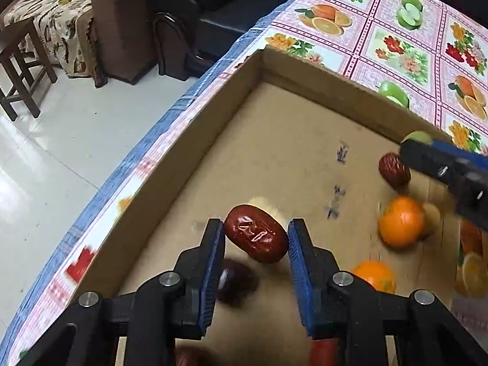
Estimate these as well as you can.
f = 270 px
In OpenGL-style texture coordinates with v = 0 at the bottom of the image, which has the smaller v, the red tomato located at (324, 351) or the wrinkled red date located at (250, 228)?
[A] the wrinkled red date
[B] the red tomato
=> B
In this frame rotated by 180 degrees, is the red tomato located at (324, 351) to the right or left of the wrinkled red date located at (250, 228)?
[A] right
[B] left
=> B
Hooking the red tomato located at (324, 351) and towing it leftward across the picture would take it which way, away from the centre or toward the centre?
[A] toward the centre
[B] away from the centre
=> A
